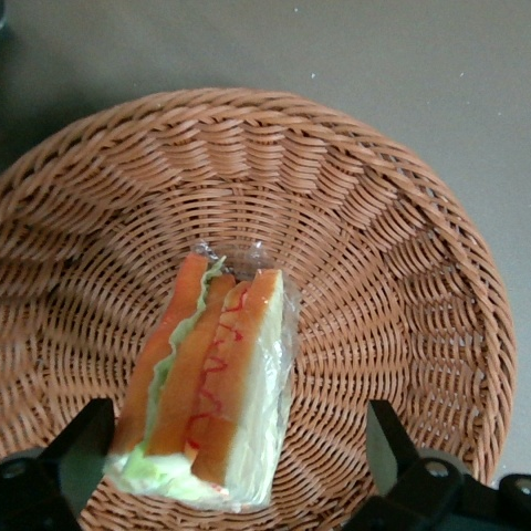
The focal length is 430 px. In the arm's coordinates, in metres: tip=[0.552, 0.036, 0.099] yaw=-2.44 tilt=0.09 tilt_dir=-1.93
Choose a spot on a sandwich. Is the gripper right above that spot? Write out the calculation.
Sandwich: at (209, 382)
Spot straight below the gripper: (244, 408)
Gap right in the image ≈ -0.013 m
Gap up in the image ≈ 0.015 m
Image right, in the arm's axes = (cos(yaw), sin(yaw)) = (cos(-2.44), sin(-2.44)) = (-0.764, -0.645)
Image up, in the arm's axes = (-sin(yaw), cos(yaw)) = (0.645, -0.764)
Move = gap right × image right + gap up × image up = -0.013 × (-0.764, -0.645) + 0.015 × (0.645, -0.764) = (0.020, -0.003) m
New position = tip + move = (0.552, 0.036) + (0.020, -0.003) = (0.572, 0.033) m
Length of the move = √(0.020² + (-0.003)²) = 0.02022 m
Lined up (within 0.02 m)? 0.02022 ≥ 0.02, so no
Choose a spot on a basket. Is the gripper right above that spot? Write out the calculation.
Basket: at (384, 221)
Spot straight below the gripper: (244, 408)
Gap right in the image ≈ 0.076 m
Gap up in the image ≈ 0.071 m
Image right, in the arm's axes = (cos(yaw), sin(yaw)) = (cos(-2.44), sin(-2.44)) = (-0.764, -0.645)
Image up, in the arm's axes = (-sin(yaw), cos(yaw)) = (0.645, -0.764)
Move = gap right × image right + gap up × image up = 0.076 × (-0.764, -0.645) + 0.071 × (0.645, -0.764) = (-0.012, -0.103) m
New position = tip + move = (0.552, 0.036) + (-0.012, -0.103) = (0.540, -0.067) m
Length of the move = √((-0.012)² + (-0.103)²) = 0.104 m
Lined up (within 0.02 m)? 0.104 ≥ 0.02, so no
